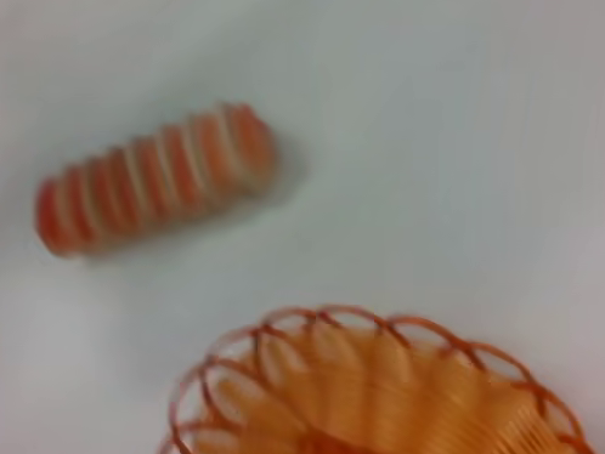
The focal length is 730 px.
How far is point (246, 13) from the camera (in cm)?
50.4
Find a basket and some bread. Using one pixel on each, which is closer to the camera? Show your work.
Basket: at (379, 414), depth ≈ 32.7 cm
Bread: at (157, 193), depth ≈ 40.6 cm
Comparison: 32.7 < 40.6
Answer: basket
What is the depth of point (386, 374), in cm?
33.2
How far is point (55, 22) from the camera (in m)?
0.58
